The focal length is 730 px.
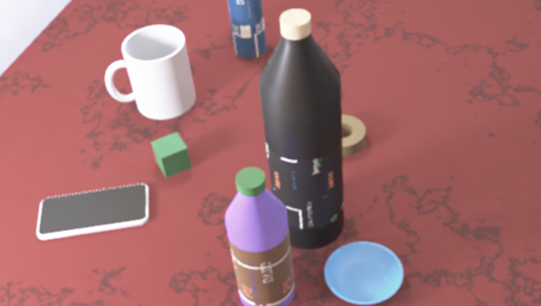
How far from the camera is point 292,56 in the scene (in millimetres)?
743

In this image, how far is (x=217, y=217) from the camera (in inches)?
38.08

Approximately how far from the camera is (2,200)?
40.37 inches

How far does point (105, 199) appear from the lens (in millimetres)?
998

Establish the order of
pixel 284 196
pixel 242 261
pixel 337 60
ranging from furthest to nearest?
pixel 337 60 > pixel 284 196 > pixel 242 261

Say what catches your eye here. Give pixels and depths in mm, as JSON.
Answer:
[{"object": "bottle", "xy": [260, 245], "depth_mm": 765}, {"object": "bowl", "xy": [363, 272], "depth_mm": 877}, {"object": "phone", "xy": [93, 211], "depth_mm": 983}]

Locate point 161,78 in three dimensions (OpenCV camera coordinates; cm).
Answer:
(-15.8, -10.9, 107.2)

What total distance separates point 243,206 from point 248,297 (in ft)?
0.464

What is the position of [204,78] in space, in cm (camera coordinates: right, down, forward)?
(-10.6, -12.1, 119.0)

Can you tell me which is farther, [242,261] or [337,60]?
[337,60]

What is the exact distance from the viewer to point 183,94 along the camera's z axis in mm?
1111

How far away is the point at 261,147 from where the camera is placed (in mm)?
1059

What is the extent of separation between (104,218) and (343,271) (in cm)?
32.7

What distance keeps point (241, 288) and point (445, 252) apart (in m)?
0.256

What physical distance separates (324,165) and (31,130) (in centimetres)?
53.3

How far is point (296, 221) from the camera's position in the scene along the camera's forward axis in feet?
2.896

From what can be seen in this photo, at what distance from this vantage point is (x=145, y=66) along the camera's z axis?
3.466 feet
